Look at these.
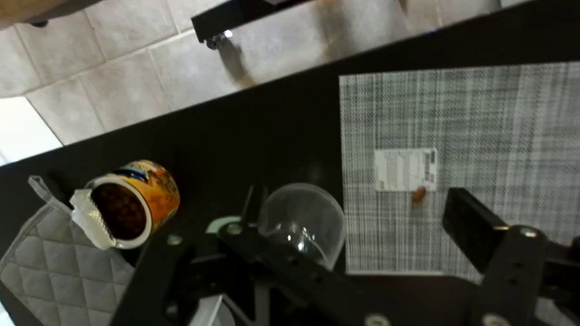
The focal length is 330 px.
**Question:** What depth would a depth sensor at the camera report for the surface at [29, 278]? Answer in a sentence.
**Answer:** Looking through the camera, the surface at [29, 278] is about 49.5cm away.

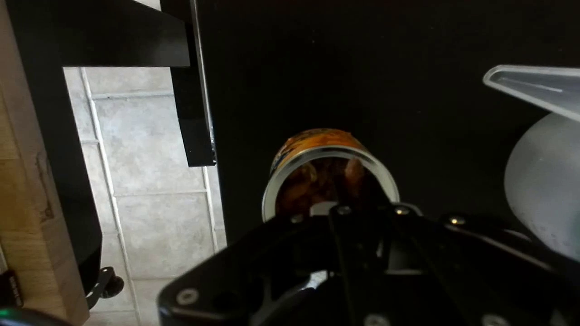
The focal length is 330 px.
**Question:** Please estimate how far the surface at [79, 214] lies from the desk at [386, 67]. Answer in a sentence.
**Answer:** The straight-line distance between the surface at [79, 214] and the desk at [386, 67] is 34.1cm.

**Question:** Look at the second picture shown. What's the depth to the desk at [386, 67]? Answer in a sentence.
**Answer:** The desk at [386, 67] has a depth from the camera of 24.7cm.

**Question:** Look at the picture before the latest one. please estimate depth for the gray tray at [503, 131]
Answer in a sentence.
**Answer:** The camera sees the gray tray at [503, 131] at a depth of 31.5cm.

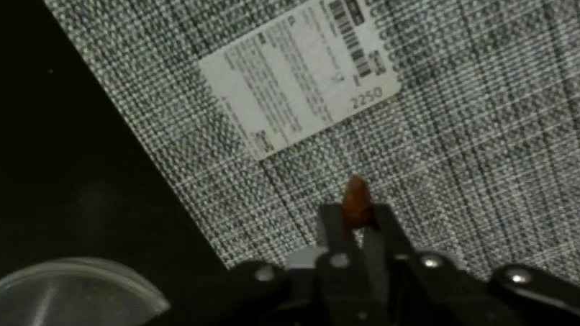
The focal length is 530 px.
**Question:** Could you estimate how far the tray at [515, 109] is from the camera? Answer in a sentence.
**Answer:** The range from the camera to the tray at [515, 109] is 21.0cm.

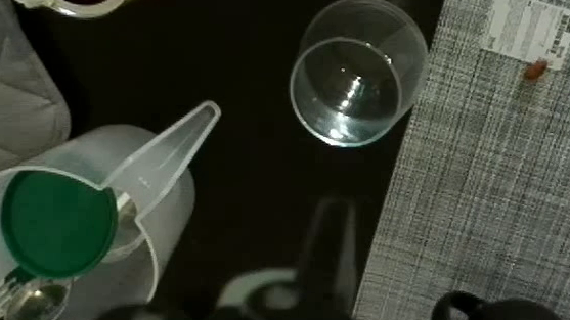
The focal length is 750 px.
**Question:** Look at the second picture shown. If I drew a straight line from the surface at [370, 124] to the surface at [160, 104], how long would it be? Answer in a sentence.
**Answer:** As the crow flies, the surface at [370, 124] to the surface at [160, 104] is 94.9cm.

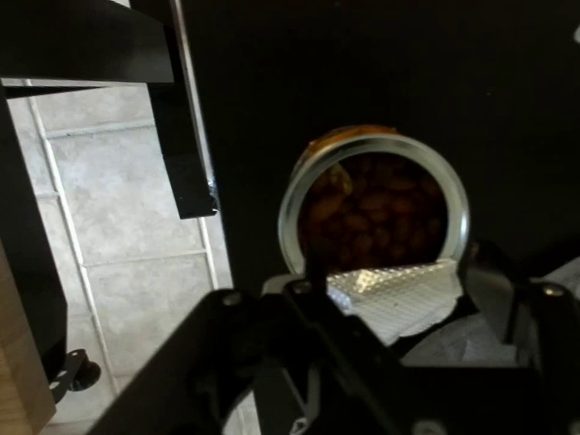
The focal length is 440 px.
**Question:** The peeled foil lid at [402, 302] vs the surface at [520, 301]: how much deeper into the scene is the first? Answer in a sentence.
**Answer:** Taking the surface at [520, 301] as the reference, the peeled foil lid at [402, 302] is farther away by 8.0cm.

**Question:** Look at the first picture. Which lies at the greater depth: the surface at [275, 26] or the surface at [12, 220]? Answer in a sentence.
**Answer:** From the camera's viewpoint, the farther of the surface at [275, 26] and the surface at [12, 220] is the surface at [275, 26].

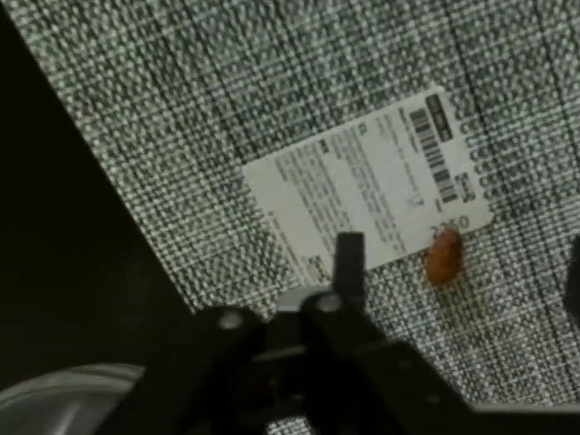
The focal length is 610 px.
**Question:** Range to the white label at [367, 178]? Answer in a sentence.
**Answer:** The camera sees the white label at [367, 178] at a depth of 17.6cm.

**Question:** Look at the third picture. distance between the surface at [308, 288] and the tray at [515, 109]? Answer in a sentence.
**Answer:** In the real scene, the surface at [308, 288] and the tray at [515, 109] are separated by 12.8cm, point to point.

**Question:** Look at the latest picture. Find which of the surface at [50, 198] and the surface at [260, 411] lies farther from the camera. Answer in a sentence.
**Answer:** Of the two, the surface at [50, 198] and the surface at [260, 411], the farther is the surface at [50, 198].

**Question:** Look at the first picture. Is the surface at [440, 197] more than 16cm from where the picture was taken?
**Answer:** Yep.

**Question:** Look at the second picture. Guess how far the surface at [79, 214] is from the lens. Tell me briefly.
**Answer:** From the lens, the surface at [79, 214] is about 35.7cm away.

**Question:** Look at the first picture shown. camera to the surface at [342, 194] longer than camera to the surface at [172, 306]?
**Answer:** Yep.

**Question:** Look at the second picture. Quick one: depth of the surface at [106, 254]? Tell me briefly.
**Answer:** The surface at [106, 254] sits 123.7cm from the camera.

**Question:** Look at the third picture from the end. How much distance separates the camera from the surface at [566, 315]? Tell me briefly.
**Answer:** Measured from the camera, the surface at [566, 315] is 60.6cm away.

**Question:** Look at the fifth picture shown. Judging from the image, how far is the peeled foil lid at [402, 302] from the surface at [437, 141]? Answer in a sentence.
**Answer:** From the peeled foil lid at [402, 302] to the surface at [437, 141] it is 10.1cm.

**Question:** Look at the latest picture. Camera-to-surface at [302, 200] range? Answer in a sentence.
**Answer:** The surface at [302, 200] has a depth from the camera of 18.1cm.

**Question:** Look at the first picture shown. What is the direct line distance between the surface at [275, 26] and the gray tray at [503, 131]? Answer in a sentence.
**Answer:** The segment joining the surface at [275, 26] and the gray tray at [503, 131] has a length of 95.5cm.

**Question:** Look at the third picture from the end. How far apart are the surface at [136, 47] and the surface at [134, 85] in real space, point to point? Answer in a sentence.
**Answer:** The distance of the surface at [136, 47] from the surface at [134, 85] is about 3.2cm.

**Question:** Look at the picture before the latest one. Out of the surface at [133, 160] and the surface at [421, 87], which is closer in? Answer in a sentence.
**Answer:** Of the surface at [133, 160] and the surface at [421, 87], the shallower in depth is the surface at [421, 87].

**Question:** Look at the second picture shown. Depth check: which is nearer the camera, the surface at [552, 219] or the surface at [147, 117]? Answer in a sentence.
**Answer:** Weighing the surface at [552, 219] against the surface at [147, 117] for camera distance, the nearer is the surface at [552, 219].

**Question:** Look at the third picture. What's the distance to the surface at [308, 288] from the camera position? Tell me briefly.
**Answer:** The surface at [308, 288] lies at roughly 12.5cm from the camera.

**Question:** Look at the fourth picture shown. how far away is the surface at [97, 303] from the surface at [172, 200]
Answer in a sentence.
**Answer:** A straight line from the surface at [172, 200] to the surface at [97, 303] would be 10.9cm long.

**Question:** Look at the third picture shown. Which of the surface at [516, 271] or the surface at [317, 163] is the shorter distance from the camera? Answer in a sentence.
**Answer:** Comparing the surface at [516, 271] and the surface at [317, 163], the smaller distance from the camera belongs to the surface at [516, 271].

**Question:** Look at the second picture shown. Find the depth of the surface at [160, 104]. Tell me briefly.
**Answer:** The depth of the surface at [160, 104] is 106.1cm.

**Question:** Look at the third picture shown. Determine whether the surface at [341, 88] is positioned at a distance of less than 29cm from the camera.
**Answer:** Yep.

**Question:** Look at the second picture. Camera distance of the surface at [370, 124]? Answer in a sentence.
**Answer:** The z-distance from the camera to the surface at [370, 124] is 26.0cm.

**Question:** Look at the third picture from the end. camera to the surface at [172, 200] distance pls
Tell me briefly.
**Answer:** The depth of the surface at [172, 200] is 56.1cm.

